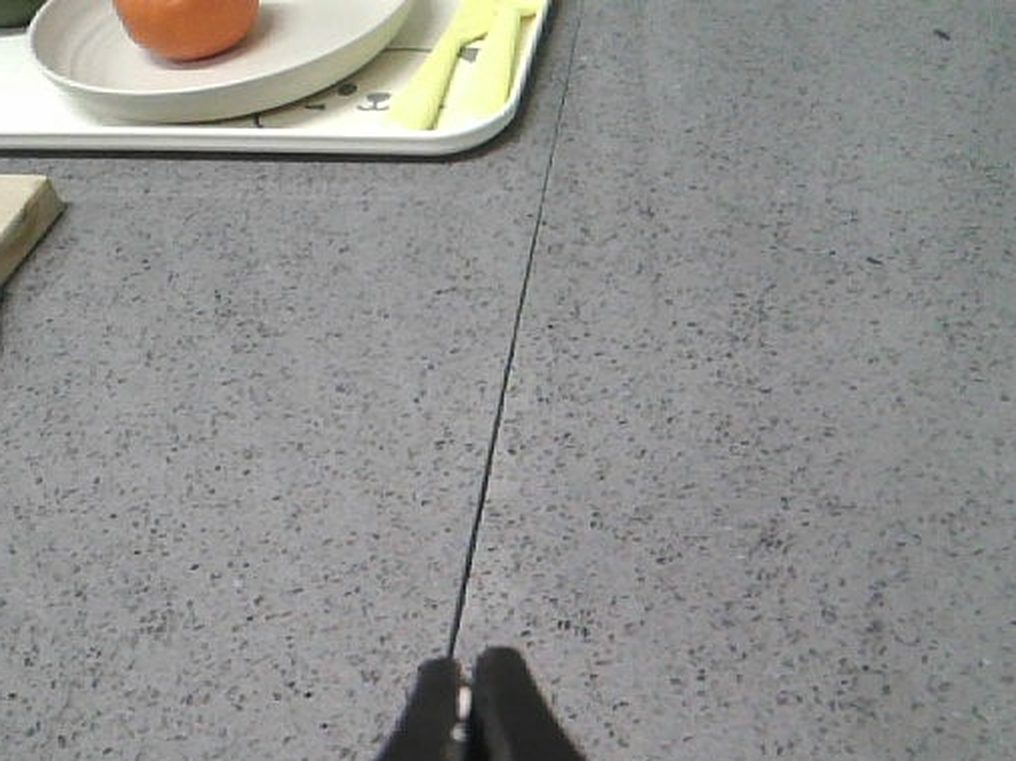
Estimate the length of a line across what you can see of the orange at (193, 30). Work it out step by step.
Actual size ≈ 6.0 cm
Edges: (125, 30), (249, 30)
Apparent size = 249 - 125 = 124 px
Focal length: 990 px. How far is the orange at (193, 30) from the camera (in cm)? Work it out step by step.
Depth = focal length * actual size / apparent size = 990 * 6.0 / 124 = 47.9 cm
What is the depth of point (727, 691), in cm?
25.4
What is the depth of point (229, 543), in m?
0.303
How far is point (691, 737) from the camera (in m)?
0.247
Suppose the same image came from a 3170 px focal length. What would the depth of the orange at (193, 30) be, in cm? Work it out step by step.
Depth = focal length * actual size / apparent size = 3170 * 6.0 / 124 = 153.4 cm
